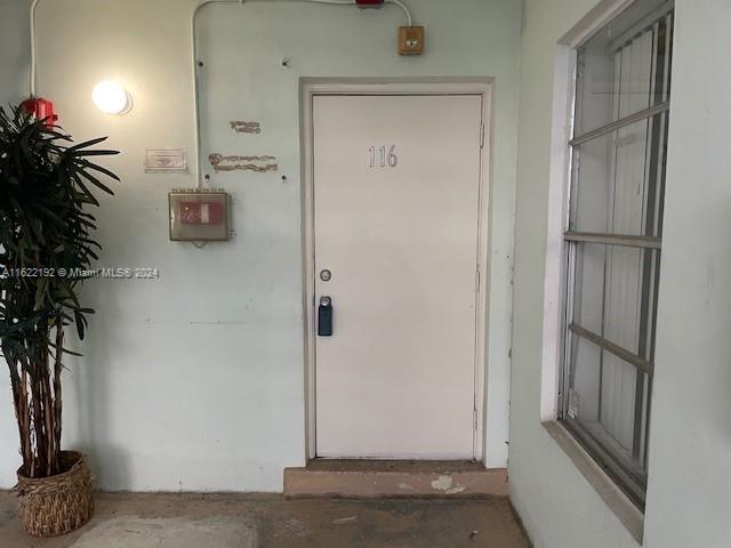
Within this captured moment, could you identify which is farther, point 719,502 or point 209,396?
point 209,396

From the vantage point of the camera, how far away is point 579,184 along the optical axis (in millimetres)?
1722

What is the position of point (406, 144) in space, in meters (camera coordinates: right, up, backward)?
(0.20, 0.63, -2.21)

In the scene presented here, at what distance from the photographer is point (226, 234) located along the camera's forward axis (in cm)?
211

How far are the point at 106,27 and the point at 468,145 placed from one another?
5.76ft

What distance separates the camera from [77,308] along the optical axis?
1930 mm

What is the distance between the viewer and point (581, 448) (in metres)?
1.59

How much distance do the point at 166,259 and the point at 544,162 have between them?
1734 millimetres

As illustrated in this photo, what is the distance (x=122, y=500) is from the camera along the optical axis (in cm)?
223

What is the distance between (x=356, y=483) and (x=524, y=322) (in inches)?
44.2

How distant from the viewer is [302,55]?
2.10 meters

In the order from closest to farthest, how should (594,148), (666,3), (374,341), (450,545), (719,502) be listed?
(719,502), (666,3), (594,148), (450,545), (374,341)

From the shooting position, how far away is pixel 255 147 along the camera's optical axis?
7.02 ft

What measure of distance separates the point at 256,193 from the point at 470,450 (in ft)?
5.50

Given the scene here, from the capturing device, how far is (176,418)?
7.39 feet

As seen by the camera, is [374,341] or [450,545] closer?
[450,545]

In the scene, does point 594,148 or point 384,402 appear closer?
point 594,148

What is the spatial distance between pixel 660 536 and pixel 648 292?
626 mm

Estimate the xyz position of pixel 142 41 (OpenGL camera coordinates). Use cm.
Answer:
(-102, 106, -210)

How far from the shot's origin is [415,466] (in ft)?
7.59

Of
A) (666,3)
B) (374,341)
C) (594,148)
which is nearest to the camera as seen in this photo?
(666,3)

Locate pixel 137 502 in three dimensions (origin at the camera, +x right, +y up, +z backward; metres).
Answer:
(-1.10, -1.10, -2.21)

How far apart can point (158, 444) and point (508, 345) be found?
1.79 metres
